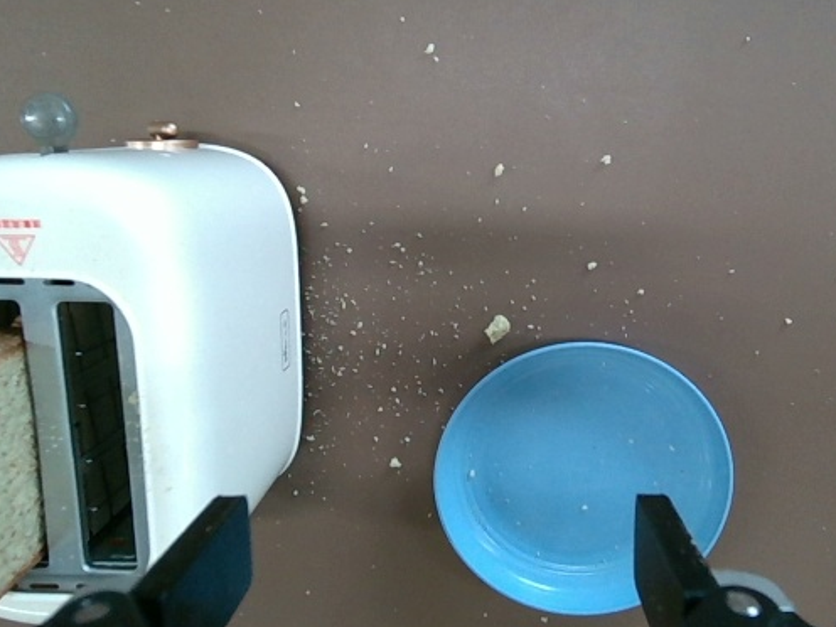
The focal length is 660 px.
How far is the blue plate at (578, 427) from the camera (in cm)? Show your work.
Actual span ≈ 19.5 cm
Edge pixels: (465, 560), (697, 391)
Apparent span = √((697 - 465)² + (560 - 391)²) = 287 px
Distance from the camera = focal length · actual span / apparent span = 660 · 19.5 / 287 = 44.8 cm
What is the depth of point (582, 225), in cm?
42.3
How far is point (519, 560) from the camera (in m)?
0.459
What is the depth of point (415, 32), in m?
0.404
